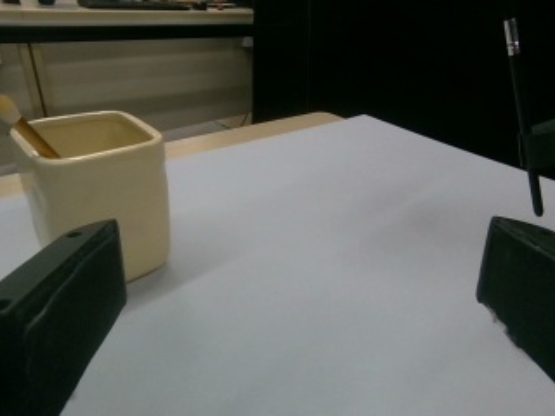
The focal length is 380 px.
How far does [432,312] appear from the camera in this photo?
292mm

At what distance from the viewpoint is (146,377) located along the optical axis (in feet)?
0.726

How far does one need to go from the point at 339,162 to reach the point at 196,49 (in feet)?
4.494

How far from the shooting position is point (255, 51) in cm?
140.6

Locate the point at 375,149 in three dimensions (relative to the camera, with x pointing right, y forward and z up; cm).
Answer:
(14.7, 57.3, 8.8)

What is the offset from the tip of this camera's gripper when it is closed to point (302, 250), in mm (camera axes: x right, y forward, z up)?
(17, 229, -31)

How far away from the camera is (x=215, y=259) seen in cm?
32.1

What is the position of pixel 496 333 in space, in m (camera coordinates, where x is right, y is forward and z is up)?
(0.160, 0.279, -0.092)

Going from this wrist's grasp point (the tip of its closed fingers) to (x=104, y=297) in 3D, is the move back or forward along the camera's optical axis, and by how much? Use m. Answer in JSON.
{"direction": "back", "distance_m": 0.037}

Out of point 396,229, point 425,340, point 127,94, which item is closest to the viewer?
point 425,340

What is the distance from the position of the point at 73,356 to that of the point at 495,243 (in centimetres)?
8.7

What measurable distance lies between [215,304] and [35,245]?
6.64 inches

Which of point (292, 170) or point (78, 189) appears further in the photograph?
point (292, 170)

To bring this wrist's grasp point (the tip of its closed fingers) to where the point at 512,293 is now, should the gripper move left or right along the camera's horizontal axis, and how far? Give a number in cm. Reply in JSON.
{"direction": "right", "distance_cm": 4.1}

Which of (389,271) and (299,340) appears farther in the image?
(389,271)

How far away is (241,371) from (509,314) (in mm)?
186

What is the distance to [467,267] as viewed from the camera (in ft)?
1.128

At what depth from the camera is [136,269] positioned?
0.279 metres

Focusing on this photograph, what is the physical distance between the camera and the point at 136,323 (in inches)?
10.01

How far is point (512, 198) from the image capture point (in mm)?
471

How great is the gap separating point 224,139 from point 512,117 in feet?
2.684

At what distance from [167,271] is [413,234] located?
0.241 m

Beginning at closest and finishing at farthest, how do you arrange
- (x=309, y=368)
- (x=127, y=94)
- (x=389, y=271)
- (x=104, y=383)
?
(x=104, y=383), (x=309, y=368), (x=389, y=271), (x=127, y=94)

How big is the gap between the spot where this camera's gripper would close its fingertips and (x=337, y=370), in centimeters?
16.1

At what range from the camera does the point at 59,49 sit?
1.267 meters

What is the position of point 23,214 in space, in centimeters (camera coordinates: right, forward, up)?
(-24.3, 34.8, -0.6)

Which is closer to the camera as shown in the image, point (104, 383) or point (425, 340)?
point (104, 383)
